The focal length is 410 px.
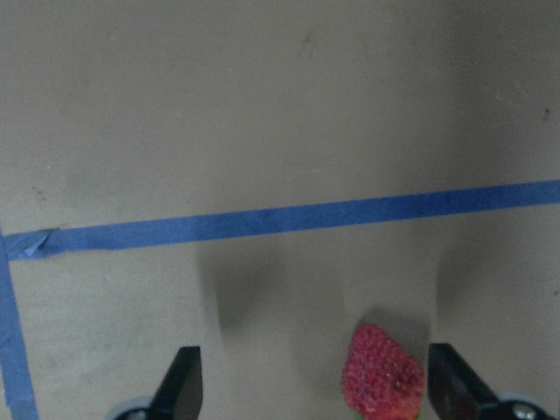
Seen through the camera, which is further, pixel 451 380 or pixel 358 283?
pixel 358 283

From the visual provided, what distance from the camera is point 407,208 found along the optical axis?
0.165 m

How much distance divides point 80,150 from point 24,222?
0.114 feet

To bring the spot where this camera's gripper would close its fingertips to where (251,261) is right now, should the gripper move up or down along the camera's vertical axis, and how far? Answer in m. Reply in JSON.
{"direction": "up", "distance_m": 0.038}

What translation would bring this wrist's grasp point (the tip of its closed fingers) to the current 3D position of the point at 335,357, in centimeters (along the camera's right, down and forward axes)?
(1.1, 0.5, 1.3)

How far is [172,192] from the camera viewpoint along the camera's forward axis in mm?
154

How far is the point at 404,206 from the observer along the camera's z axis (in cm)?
16.5

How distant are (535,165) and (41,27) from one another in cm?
19.6

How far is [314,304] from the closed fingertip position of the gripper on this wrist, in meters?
0.021

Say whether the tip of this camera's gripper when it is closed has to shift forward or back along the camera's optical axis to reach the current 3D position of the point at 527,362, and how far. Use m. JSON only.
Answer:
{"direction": "forward", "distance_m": 0.024}

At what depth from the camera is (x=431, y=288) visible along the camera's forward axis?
0.566 ft

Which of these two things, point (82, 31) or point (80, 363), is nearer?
point (82, 31)

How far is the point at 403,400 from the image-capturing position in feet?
0.481

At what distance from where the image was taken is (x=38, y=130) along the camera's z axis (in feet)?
0.477

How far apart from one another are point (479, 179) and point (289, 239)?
0.269 ft

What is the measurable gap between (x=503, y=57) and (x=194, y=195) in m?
0.132

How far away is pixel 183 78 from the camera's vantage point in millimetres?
148

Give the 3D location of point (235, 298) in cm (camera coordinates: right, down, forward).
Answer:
(-1.8, 3.5, 16.4)

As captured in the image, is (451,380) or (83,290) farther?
(83,290)

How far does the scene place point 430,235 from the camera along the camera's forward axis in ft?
0.553

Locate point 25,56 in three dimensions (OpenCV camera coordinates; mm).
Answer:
(-89, -54, 141)

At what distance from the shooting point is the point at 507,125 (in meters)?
0.164

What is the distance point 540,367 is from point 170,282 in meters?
0.170

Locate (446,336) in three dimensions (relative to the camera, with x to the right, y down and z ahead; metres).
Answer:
(0.072, 0.055, 0.177)

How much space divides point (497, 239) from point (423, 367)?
0.064 m
